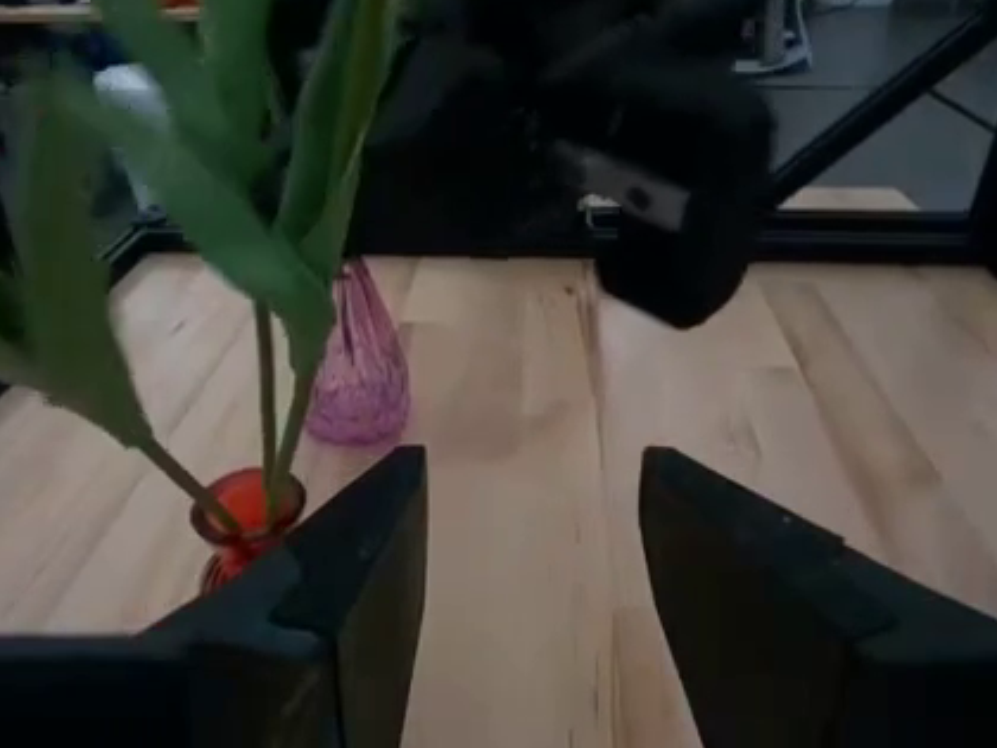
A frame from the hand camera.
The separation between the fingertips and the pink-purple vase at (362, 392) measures 0.347 metres.
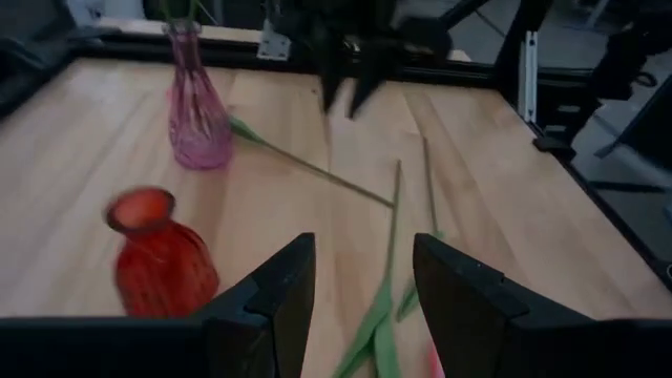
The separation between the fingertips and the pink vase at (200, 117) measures 0.312 metres.
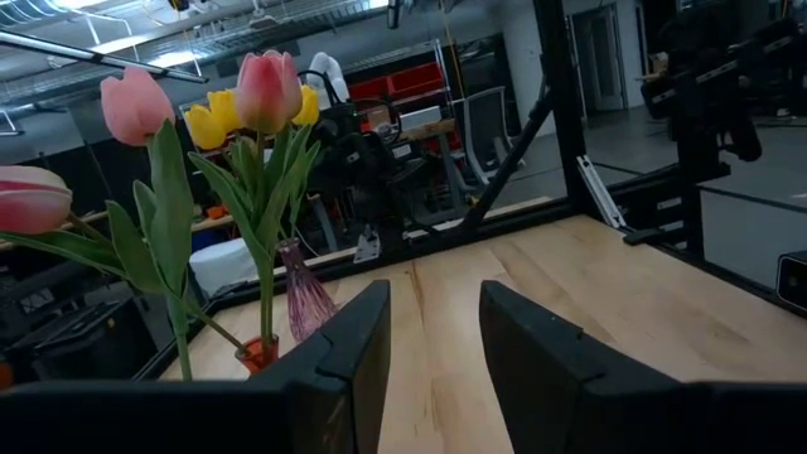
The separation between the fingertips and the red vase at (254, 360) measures 0.284 metres.
